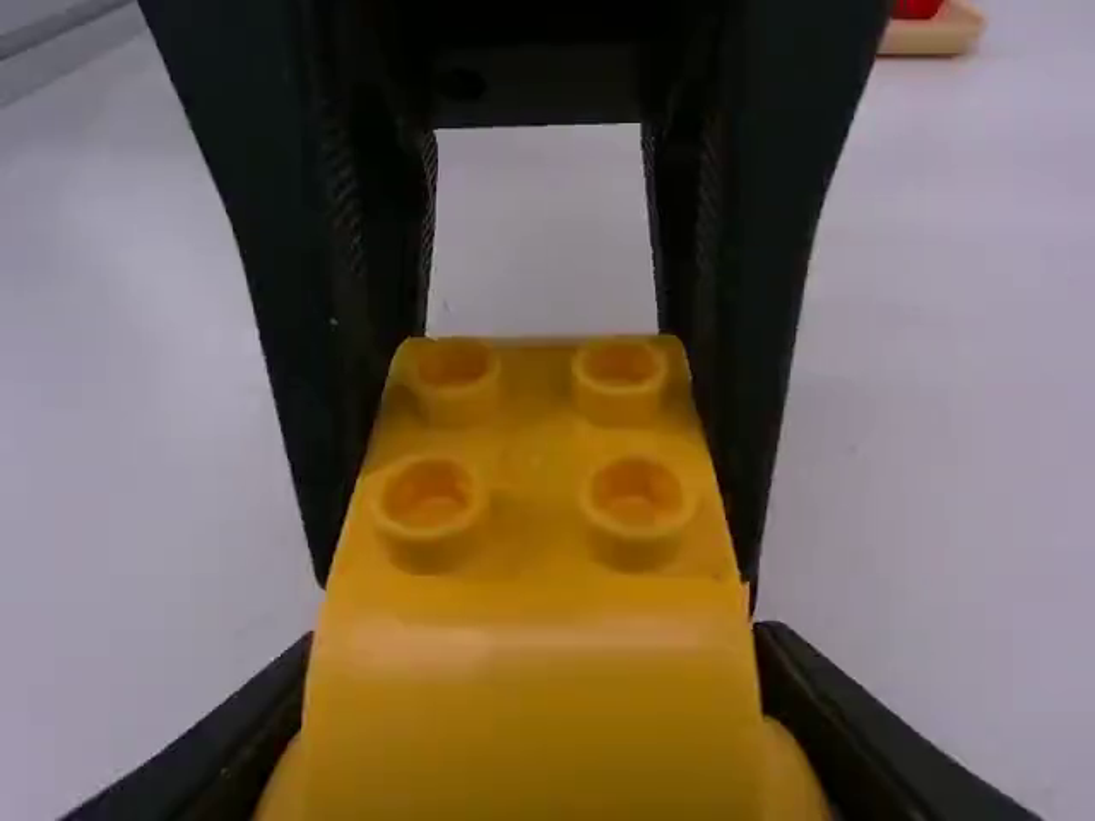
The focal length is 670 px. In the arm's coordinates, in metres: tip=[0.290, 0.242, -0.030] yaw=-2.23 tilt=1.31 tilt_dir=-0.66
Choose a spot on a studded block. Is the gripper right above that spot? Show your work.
Studded block: pixel (532, 454)
Going straight down, the gripper lands at: (554, 664)
Offset right in the image ≈ -0.002 m
Offset up in the image ≈ -0.002 m
Image right, in the arm's axes = (cos(yaw), sin(yaw)) = (cos(-2.23), sin(-2.23)) = (-0.612, -0.790)
Image up, in the arm's axes = (-sin(yaw), cos(yaw)) = (0.790, -0.612)
Move = offset right × image right + offset up × image up = -0.002 × (-0.612, -0.790) + (-0.002) × (0.790, -0.612) = (0.000, 0.003) m
New position = tip + move = (0.290, 0.242) + (0.000, 0.003) = (0.290, 0.245) m
Length of the move = √(0.000² + 0.003²) = 0.003 m
Lined up (within 0.02 m)? 0.003 < 0.02, so yes
